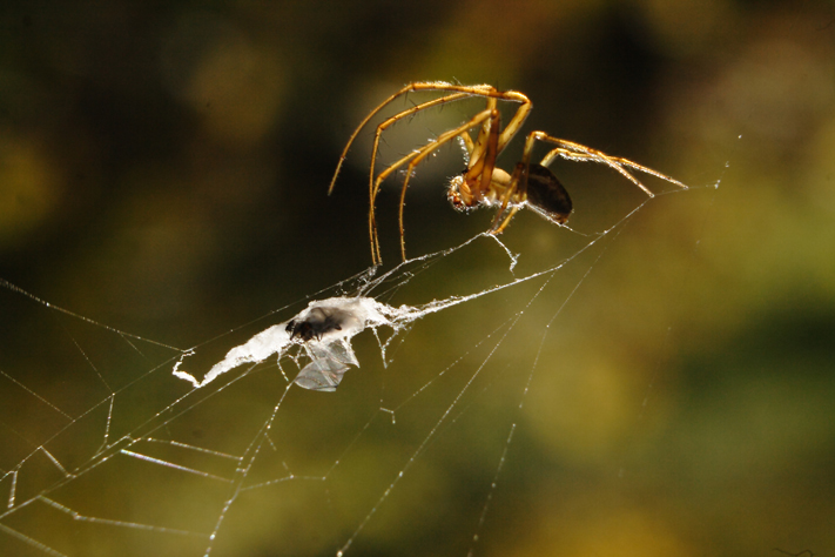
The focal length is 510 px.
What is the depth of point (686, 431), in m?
0.039
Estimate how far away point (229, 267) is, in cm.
4.2
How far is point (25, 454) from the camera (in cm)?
3.5
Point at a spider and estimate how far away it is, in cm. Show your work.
Location: (483, 162)
Edges: (345, 148), (684, 187)
Span in the image = sqrt((684 - 345)**2 + (187 - 148)**2) = 341 px
Physical span ~ 2.0 cm
Depth = focal length * physical span / span in the image = 510 * 2.0 / 341 = 3.0 cm
